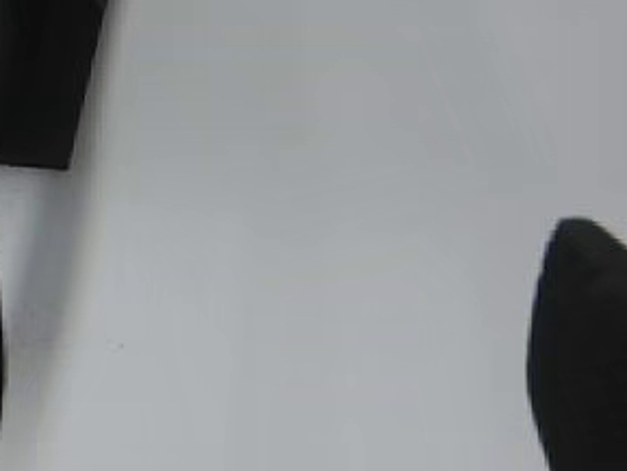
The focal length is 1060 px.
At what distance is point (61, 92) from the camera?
1.346 ft

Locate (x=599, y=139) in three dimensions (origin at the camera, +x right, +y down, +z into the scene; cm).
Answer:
(11.5, -3.9, 43.1)

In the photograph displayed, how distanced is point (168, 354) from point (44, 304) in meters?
0.05

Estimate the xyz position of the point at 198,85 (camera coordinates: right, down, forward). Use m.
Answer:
(-0.046, -0.060, 0.425)

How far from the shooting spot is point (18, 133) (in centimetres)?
39.8

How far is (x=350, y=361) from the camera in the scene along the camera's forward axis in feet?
1.22

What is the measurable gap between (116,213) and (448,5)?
177 millimetres

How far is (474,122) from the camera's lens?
0.43 metres

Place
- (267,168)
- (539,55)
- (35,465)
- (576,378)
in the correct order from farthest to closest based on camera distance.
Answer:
(539,55), (267,168), (35,465), (576,378)

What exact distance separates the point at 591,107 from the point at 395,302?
0.13m

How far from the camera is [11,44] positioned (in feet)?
1.31

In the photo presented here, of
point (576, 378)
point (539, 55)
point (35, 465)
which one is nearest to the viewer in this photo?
point (576, 378)

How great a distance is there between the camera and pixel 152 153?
40.5 centimetres

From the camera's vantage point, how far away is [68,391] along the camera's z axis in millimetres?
354

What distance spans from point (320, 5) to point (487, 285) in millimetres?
146

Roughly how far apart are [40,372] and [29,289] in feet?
0.10

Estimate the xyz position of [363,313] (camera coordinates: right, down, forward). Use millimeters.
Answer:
(17, 27, 380)

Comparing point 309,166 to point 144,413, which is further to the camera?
point 309,166

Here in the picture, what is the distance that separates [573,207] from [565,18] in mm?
100

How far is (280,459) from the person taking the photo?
0.35 metres

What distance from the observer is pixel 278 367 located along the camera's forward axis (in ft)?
1.20

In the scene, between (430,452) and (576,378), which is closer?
(576,378)

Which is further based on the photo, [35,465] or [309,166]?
[309,166]
